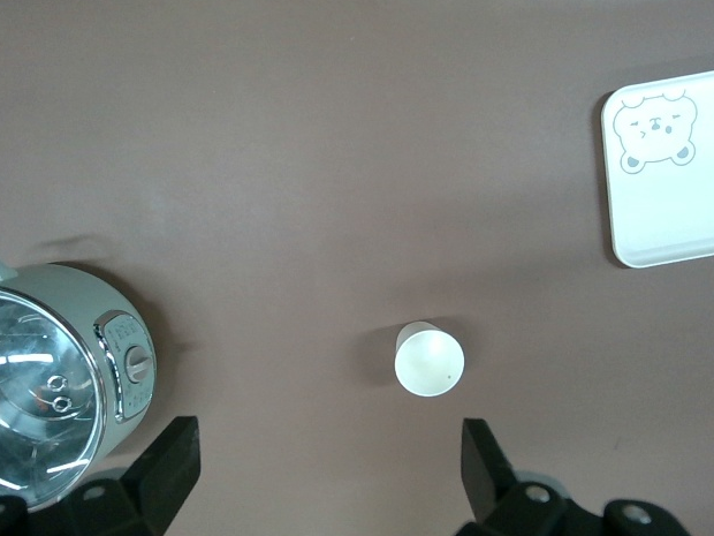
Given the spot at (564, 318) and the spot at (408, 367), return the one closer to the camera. the spot at (408, 367)
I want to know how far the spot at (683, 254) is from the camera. 22.0 inches
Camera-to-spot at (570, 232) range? 22.1 inches
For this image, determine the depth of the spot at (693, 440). 23.6 inches
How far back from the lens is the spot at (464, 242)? 22.2 inches
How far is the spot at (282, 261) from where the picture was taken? 22.2 inches
